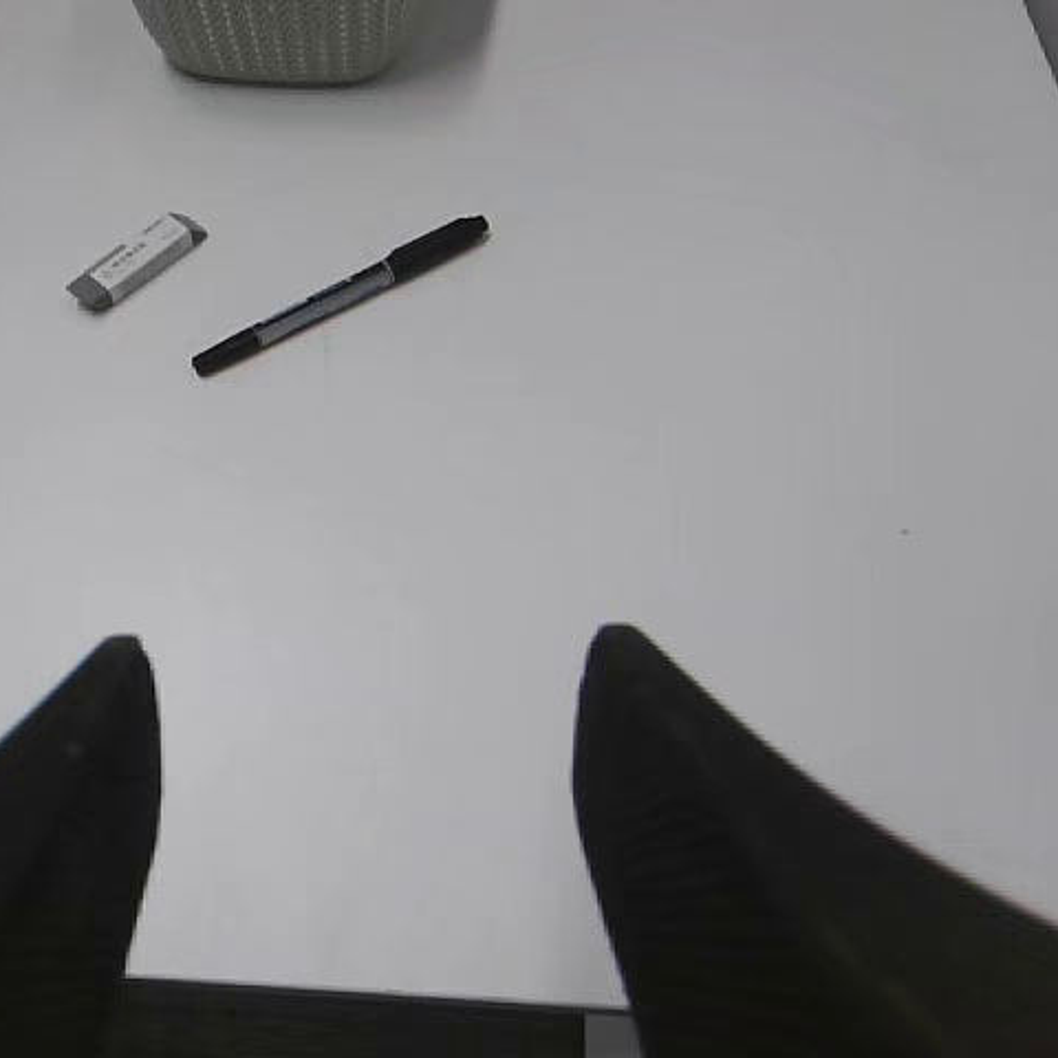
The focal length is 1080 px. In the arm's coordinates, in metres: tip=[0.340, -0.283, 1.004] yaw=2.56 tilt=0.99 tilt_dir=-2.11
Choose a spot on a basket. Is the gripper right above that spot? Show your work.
Basket: at (281, 42)
Where the gripper would land: (414, 995)
Offset right in the image: about -0.046 m
Offset up in the image: about 0.389 m
Image right, in the arm's axes = (cos(yaw), sin(yaw)) = (cos(2.56), sin(2.56)) = (-0.836, 0.549)
Image up, in the arm's axes = (-sin(yaw), cos(yaw)) = (-0.549, -0.836)
Move = offset right * image right + offset up * image up = -0.046 * (-0.836, 0.549) + 0.389 * (-0.549, -0.836) = (-0.175, -0.350) m
New position = tip + move = (0.340, -0.283) + (-0.175, -0.350) = (0.165, -0.633) m
Distance to move = sqrt((-0.175)^2 + (-0.350)^2) = 0.391 m
Lined up (within 0.02 m)? 0.391 >= 0.02, so no
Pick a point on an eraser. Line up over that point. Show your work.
Eraser: at (135, 263)
Where the gripper would land: (414, 995)
Offset right in the image: about -0.105 m
Offset up in the image: about 0.277 m
Image right, in the arm's axes = (cos(yaw), sin(yaw)) = (cos(2.56), sin(2.56)) = (-0.836, 0.549)
Image up, in the arm's axes = (-sin(yaw), cos(yaw)) = (-0.549, -0.836)
Move = offset right * image right + offset up * image up = -0.105 * (-0.836, 0.549) + 0.277 * (-0.549, -0.836) = (-0.064, -0.289) m
New position = tip + move = (0.340, -0.283) + (-0.064, -0.289) = (0.276, -0.572) m
Distance to move = sqrt((-0.064)^2 + (-0.289)^2) = 0.296 m
Already lined up (within 0.02 m)? 0.296 >= 0.02, so no
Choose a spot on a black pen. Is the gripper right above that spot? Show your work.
Black pen: at (461, 232)
Where the gripper would land: (414, 995)
Offset right in the image: about 0.030 m
Offset up in the image: about 0.289 m
Image right, in the arm's axes = (cos(yaw), sin(yaw)) = (cos(2.56), sin(2.56)) = (-0.836, 0.549)
Image up, in the arm's axes = (-sin(yaw), cos(yaw)) = (-0.549, -0.836)
Move = offset right * image right + offset up * image up = 0.030 * (-0.836, 0.549) + 0.289 * (-0.549, -0.836) = (-0.184, -0.225) m
New position = tip + move = (0.340, -0.283) + (-0.184, -0.225) = (0.156, -0.508) m
Distance to move = sqrt((-0.184)^2 + (-0.225)^2) = 0.291 m
Lined up (within 0.02 m)? 0.291 >= 0.02, so no
